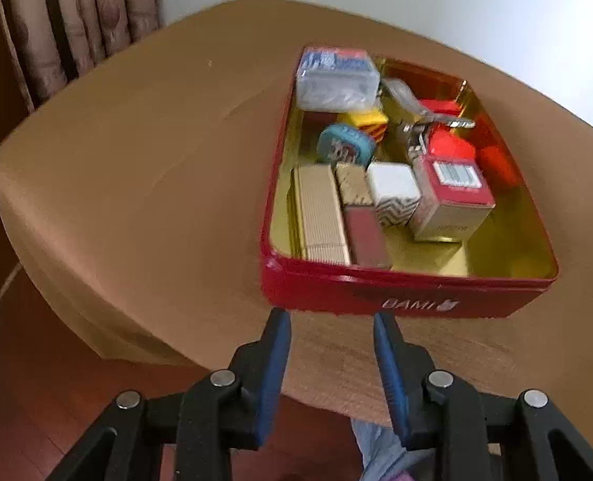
- Tell me which of pixel (x=340, y=460) and pixel (x=154, y=258) is more distant from the lens. Reply in plain English.
- Pixel (x=340, y=460).
- Pixel (x=404, y=47) or pixel (x=353, y=336): which one is farther away from the camera? Reply in plain English.
- It's pixel (x=404, y=47).
- Could you work out the distance between pixel (x=340, y=460) and pixel (x=525, y=162)? A rough figure will do. Reply in plain English.
- Around 69 cm, point to point.
- Estimate the distance between the camera and pixel (x=403, y=400). A rough figure will do. Reply in plain English.
- Somewhere near 7 cm.
- Tell me the distance from the viewpoint to pixel (x=290, y=286). A rough figure will do. Reply in plain English.
- Maybe 15 cm.
- Guess how far pixel (x=525, y=162) is from the lens. A rough figure will do. Reply in plain English.
- 27 cm or so.
